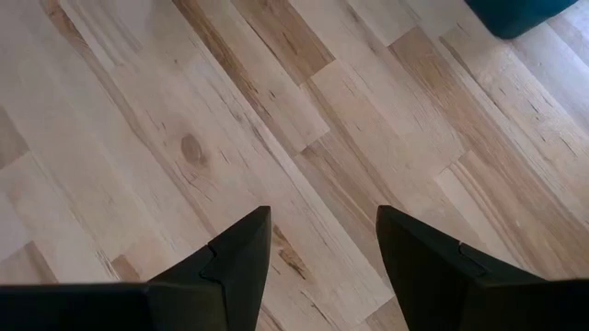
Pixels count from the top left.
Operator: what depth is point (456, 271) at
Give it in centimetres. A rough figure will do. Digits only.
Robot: 6
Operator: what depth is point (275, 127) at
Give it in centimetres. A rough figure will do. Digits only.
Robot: 27
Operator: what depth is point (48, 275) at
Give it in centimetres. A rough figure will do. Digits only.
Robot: 25
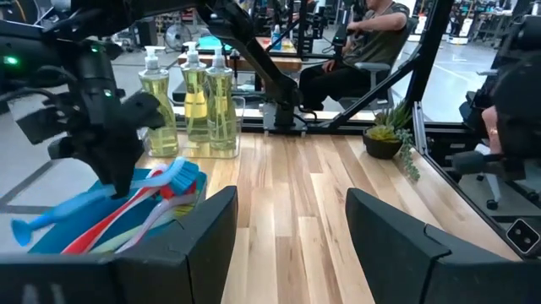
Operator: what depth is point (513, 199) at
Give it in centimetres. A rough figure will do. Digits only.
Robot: 194
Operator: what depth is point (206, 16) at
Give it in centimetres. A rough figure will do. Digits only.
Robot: 51
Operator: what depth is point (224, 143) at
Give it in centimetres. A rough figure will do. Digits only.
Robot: 70
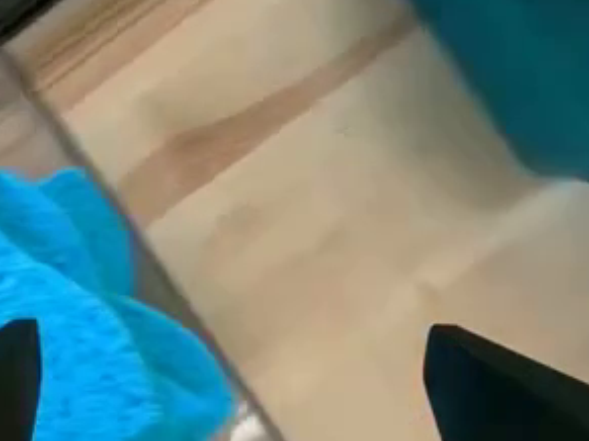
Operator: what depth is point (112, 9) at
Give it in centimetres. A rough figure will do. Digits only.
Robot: 25
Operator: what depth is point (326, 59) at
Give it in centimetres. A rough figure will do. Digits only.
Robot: 26
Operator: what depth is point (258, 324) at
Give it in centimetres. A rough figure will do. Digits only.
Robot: 26
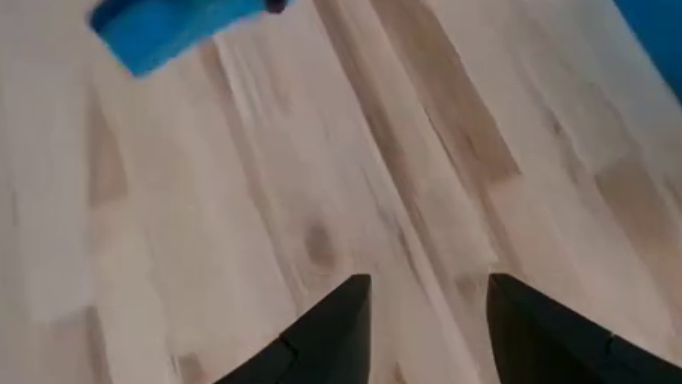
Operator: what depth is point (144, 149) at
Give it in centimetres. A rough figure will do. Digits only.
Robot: 39
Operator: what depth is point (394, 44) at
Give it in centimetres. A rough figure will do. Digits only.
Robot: 39
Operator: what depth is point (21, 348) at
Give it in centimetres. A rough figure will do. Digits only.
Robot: 34
